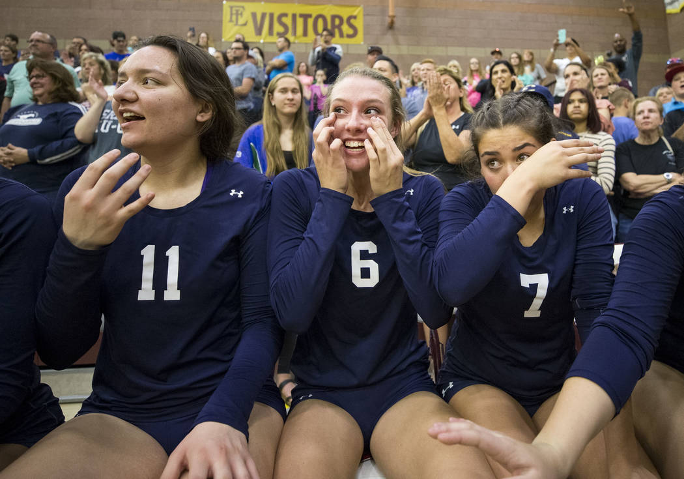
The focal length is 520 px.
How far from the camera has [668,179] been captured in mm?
3750

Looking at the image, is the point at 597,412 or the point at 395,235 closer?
the point at 597,412

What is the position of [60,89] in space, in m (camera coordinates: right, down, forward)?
(-1.93, -1.03, 3.60)

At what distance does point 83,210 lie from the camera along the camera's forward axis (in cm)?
115

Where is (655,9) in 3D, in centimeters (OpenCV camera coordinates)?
(654, -480, 1094)

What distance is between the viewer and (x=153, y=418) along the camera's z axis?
1307 mm

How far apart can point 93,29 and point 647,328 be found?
34.9 ft

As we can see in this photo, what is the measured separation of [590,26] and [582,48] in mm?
537

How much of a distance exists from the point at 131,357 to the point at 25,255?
358 mm

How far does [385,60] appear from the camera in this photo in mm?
4727

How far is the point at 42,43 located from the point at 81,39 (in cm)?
350

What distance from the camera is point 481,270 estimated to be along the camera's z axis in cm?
131

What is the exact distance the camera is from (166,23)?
967 centimetres

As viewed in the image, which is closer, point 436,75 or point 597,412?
point 597,412

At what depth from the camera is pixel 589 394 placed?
3.44ft

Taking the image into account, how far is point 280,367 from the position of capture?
220cm

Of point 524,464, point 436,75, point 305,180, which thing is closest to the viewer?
point 524,464

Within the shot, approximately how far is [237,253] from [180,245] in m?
0.16

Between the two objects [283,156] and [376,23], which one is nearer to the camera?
[283,156]

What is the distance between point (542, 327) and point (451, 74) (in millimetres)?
2769

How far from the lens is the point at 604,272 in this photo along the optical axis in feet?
4.75

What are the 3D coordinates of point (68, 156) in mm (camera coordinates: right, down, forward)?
(-1862, -568, 3572)

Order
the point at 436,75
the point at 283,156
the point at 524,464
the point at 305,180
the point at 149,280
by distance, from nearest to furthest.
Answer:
the point at 524,464 → the point at 149,280 → the point at 305,180 → the point at 436,75 → the point at 283,156
